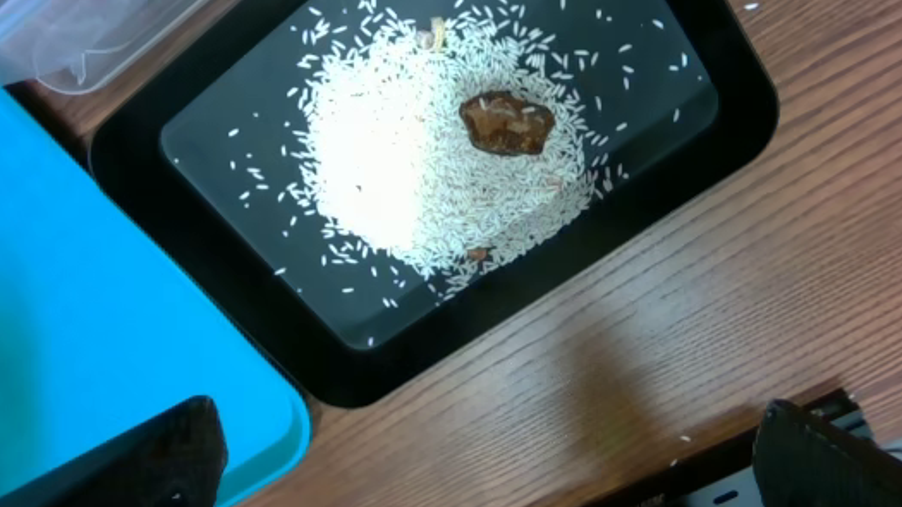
### How far is the black tray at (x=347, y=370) from where the fingertips are? Measure in metres. Roughly is fine. Leave out the unit.
0.25

